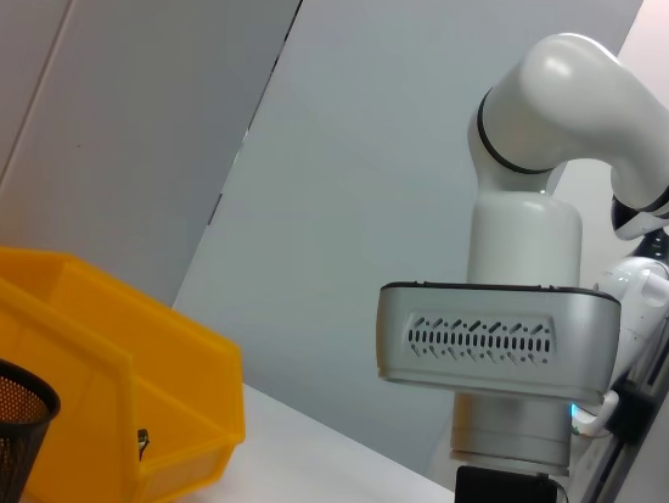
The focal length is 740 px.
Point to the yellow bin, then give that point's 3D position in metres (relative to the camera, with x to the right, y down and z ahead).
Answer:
(91, 369), at (-0.150, 0.073, 0.455)

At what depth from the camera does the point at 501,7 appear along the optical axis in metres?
0.932

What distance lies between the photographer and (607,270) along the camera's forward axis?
6.711 feet

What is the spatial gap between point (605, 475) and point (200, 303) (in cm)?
144.0

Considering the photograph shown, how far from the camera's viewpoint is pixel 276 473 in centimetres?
68.6

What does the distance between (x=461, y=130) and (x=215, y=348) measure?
0.510 m

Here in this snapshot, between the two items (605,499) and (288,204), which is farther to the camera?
(605,499)

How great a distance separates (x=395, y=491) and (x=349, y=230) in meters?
0.336

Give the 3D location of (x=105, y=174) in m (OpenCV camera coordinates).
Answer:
(-0.213, -0.071, 0.687)

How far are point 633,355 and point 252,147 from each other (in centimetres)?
130.6

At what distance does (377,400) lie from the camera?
3.220ft

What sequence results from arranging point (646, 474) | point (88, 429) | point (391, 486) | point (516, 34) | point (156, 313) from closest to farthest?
point (88, 429) → point (156, 313) → point (391, 486) → point (516, 34) → point (646, 474)

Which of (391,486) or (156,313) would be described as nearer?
(156,313)

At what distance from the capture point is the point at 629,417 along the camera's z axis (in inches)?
77.09

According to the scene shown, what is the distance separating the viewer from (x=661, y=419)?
6.346 feet

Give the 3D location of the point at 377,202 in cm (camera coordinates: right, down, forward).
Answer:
(5.6, -6.3, 95.5)

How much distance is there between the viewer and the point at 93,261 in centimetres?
73.1

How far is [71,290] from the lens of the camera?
0.616 m
